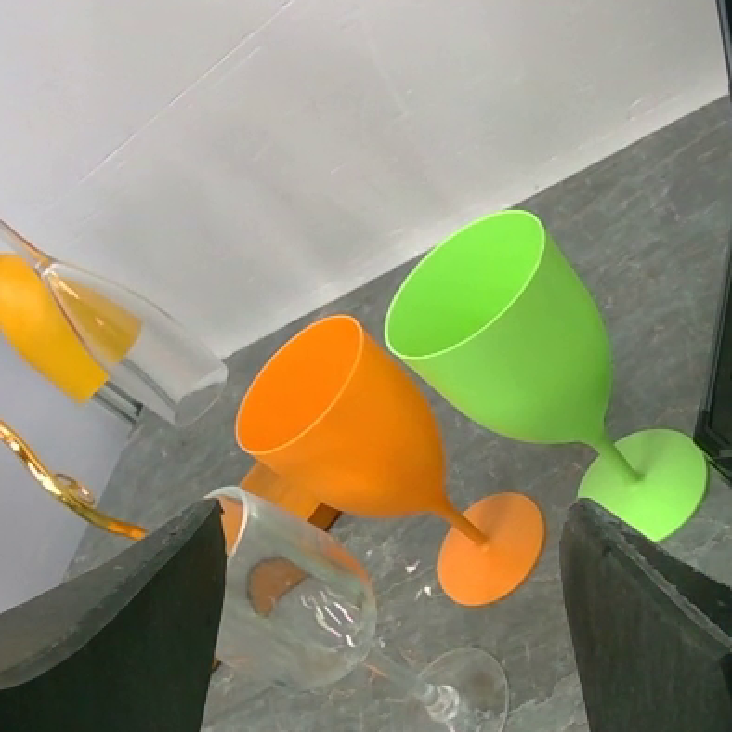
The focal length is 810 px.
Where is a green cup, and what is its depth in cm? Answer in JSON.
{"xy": [495, 329], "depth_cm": 30.9}
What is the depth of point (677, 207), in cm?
55.2
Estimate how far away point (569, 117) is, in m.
0.665
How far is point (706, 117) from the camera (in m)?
0.592
